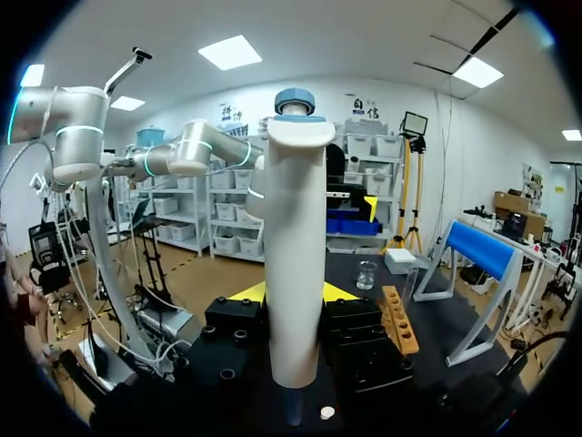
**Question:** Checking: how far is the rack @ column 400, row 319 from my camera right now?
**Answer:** Its depth is about 0.32 m.

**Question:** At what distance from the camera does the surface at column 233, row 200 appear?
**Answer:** Maybe 2.78 m.

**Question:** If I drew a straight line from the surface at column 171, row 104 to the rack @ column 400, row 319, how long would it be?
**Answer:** Around 4.30 m.

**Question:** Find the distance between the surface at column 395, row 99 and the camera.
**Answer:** Maybe 2.08 m.

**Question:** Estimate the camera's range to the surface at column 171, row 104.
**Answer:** Approximately 2.74 m.

